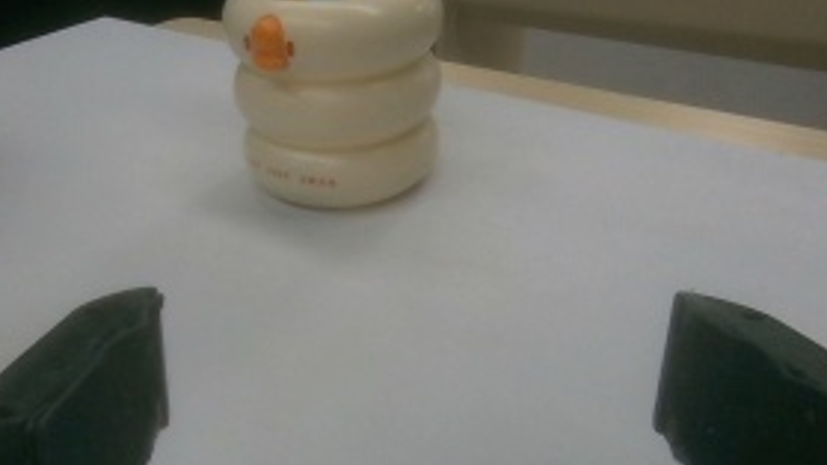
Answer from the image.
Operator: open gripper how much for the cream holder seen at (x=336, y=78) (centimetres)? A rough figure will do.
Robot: The cream holder seen at (x=336, y=78) is approximately 10 centimetres in width.
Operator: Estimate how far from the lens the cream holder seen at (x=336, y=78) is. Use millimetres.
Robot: The distance from the camera to the cream holder seen at (x=336, y=78) is 284 millimetres.
